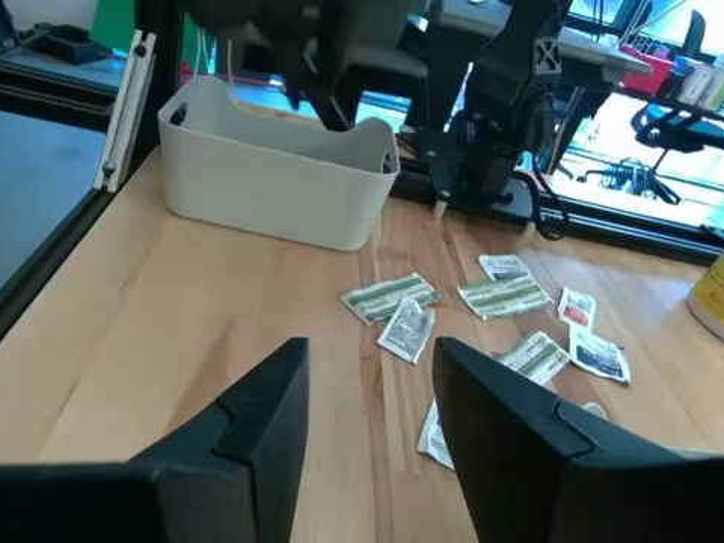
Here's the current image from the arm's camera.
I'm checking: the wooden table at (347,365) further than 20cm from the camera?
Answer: yes
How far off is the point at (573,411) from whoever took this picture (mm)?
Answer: about 73mm
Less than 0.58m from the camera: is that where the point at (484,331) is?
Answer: yes
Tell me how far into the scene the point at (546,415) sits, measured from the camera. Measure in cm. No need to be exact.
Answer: about 7cm
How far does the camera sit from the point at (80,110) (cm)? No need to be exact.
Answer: about 50cm
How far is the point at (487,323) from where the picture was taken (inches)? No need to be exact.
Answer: about 16in
